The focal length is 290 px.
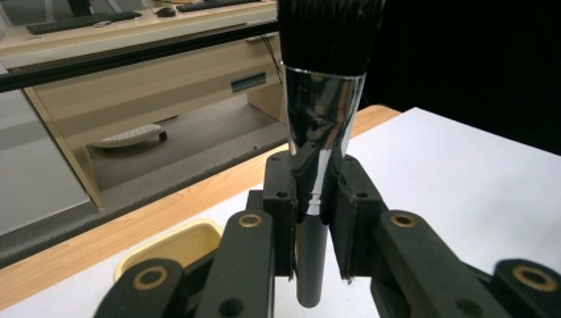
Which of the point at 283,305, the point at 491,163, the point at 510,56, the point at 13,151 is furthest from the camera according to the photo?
the point at 13,151

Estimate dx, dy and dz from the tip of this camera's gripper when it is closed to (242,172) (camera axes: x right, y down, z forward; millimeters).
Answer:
(-77, 17, 398)

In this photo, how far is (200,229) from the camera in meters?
0.244

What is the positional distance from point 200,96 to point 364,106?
88.6 centimetres

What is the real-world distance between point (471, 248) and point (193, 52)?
1310mm

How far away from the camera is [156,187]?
1.457 meters

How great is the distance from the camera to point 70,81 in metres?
1.110

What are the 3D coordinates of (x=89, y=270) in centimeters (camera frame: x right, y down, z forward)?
(-22.9, 13.4, 34.0)

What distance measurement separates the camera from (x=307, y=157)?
8.1 centimetres

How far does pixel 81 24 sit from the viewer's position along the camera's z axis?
3.984 ft

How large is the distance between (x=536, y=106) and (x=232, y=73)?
1227 millimetres

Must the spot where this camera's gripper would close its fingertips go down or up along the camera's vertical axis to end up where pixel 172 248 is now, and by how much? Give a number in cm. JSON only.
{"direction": "down", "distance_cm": 6.7}

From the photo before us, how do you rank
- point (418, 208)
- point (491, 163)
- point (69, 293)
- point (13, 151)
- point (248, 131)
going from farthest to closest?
point (248, 131) > point (13, 151) > point (491, 163) > point (418, 208) > point (69, 293)

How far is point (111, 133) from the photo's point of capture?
4.222 ft

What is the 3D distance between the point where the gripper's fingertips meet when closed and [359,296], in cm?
23.0

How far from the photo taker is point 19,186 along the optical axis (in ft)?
3.705

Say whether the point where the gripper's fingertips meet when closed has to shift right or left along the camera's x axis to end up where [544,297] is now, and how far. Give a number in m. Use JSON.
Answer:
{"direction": "right", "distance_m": 0.036}

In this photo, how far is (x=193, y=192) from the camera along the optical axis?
47.5 centimetres

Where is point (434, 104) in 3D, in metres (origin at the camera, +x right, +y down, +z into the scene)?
(0.678, -0.243, 1.261)

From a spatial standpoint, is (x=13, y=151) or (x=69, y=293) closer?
(x=69, y=293)

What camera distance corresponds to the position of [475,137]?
1.661ft

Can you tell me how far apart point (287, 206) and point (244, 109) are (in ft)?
6.980

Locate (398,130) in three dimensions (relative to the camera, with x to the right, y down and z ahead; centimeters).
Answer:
(22.6, -5.5, 54.8)

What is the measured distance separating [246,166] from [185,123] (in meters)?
1.631

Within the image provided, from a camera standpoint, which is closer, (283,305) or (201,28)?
(283,305)

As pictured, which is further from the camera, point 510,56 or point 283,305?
point 510,56

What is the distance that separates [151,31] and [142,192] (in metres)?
0.761
